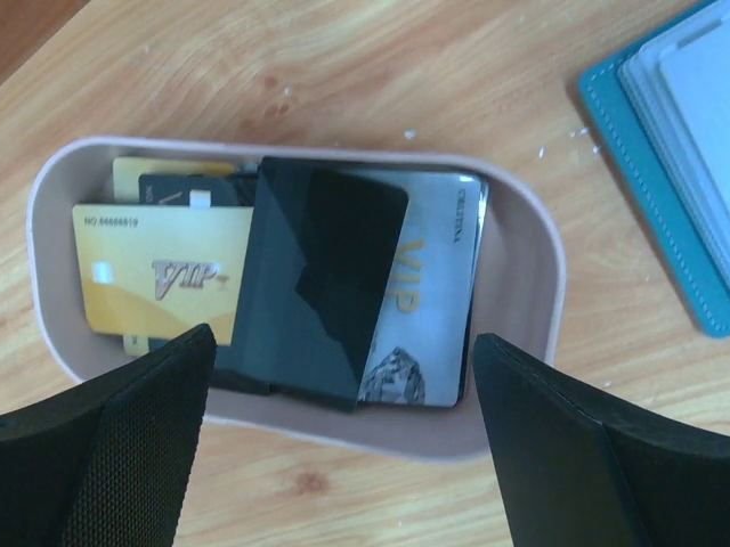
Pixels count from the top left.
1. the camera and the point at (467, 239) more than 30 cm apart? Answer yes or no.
No
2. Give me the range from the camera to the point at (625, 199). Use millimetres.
175 mm
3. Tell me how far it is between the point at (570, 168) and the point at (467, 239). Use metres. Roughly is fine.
0.05 m
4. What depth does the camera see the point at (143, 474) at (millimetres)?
97 mm
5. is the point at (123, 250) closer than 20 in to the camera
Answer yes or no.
Yes
